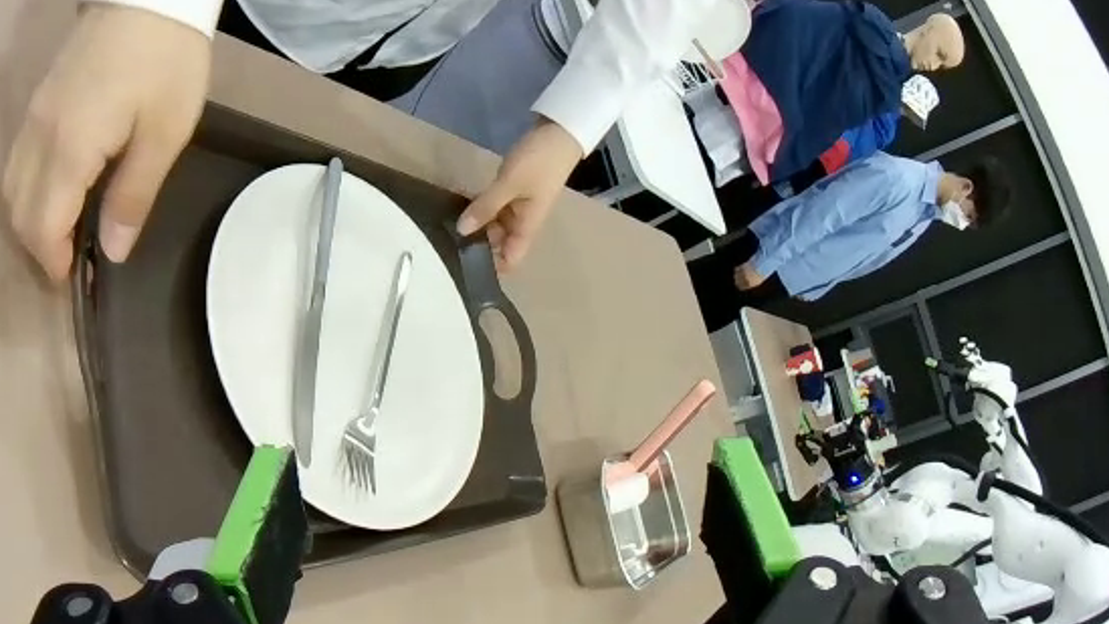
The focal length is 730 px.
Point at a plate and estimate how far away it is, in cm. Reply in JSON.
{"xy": [439, 370], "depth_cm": 55.3}
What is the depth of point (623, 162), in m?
1.408
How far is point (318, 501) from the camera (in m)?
0.403
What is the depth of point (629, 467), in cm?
67.1
